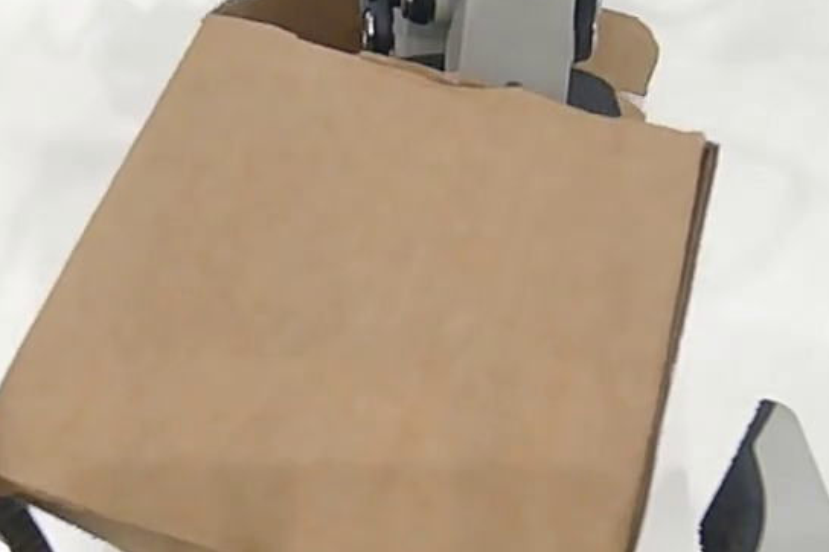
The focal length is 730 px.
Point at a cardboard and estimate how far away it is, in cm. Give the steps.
Pixel: (346, 357)
Endpoints: (108, 189), (653, 449)
Span in the image = sqrt((653 - 108)**2 + (449 - 189)**2) = 604 px
Physical span ~ 8.1 cm
Depth = focal length * physical span / span in the image = 730 * 8.1 / 604 = 9.8 cm
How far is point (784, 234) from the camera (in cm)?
19.2
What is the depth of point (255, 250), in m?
0.10
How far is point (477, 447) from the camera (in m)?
0.09
